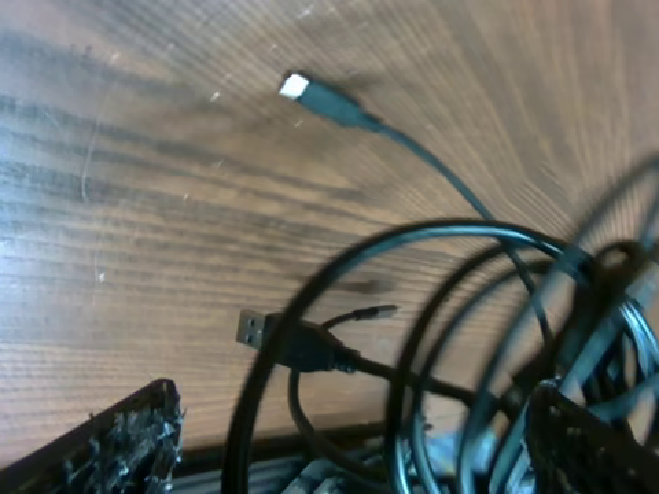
Between the spot at (264,430) and the spot at (364,30), the nearer to the camera turns out to be the spot at (364,30).
The spot at (187,195) is at a depth of 17.5 centimeters.
Subtracting the depth of the spot at (29,324) from that of the spot at (490,102) gives 5.9 centimeters.
The depth at the spot at (264,280) is 23.0 centimeters.
